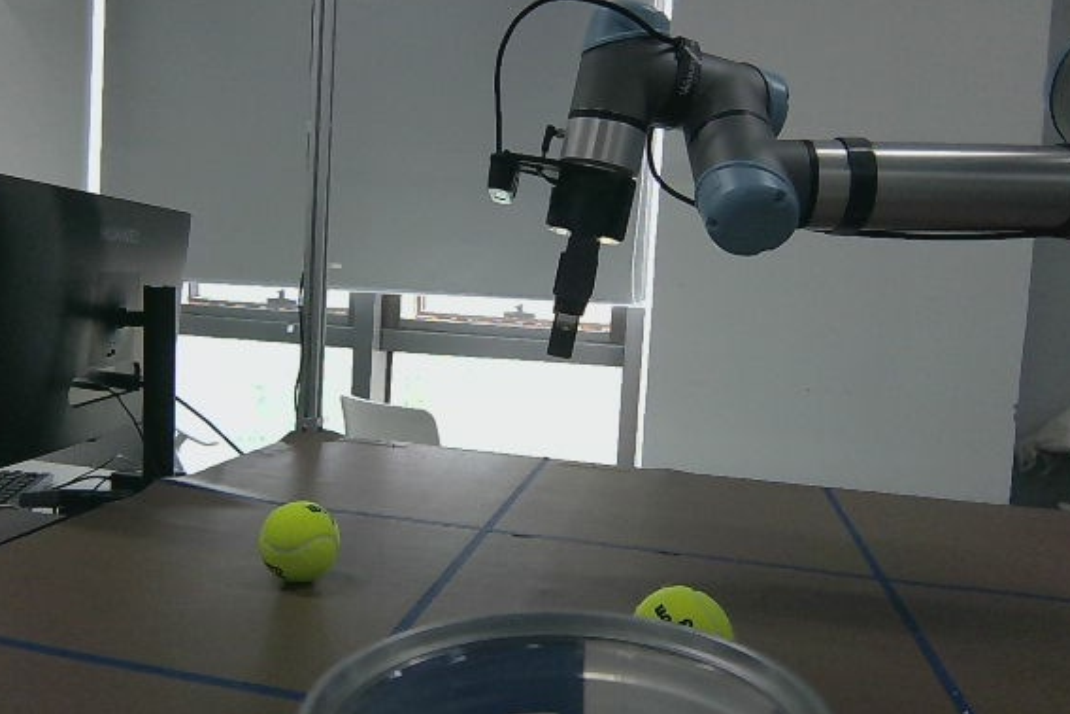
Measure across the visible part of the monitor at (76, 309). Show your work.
Real size ≈ 31.5 cm
Edge pixels: (62, 448), (89, 193)
Size in the image = √((89 − 62)² + (448 − 193)²) = 256 px
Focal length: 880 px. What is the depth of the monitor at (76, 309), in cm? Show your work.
Depth = focal length × real size / size in the image = 880 × 31.5 / 256 = 108.3 cm
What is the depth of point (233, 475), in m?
1.099
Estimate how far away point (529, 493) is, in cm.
109.3
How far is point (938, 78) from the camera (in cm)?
237.1
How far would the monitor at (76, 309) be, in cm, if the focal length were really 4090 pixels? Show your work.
Depth = focal length × real size / size in the image = 4090 × 31.5 / 256 = 503.3 cm
